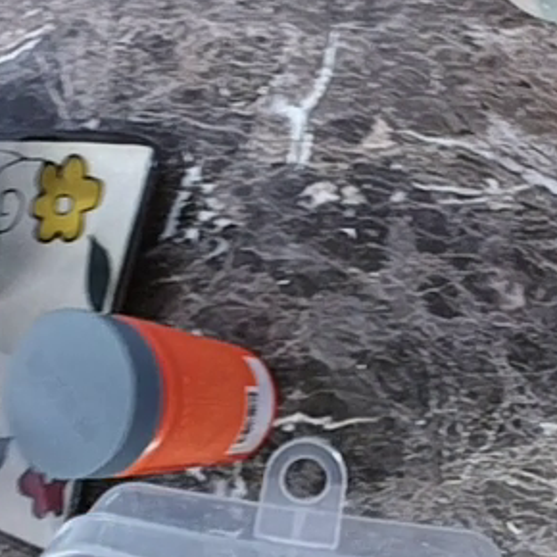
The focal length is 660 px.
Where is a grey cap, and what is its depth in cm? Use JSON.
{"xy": [83, 383], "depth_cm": 18.5}
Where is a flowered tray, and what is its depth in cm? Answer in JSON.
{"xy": [68, 196], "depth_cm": 32.4}
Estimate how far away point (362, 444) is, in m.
0.260
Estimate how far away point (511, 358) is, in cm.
23.8
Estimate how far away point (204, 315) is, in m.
0.295
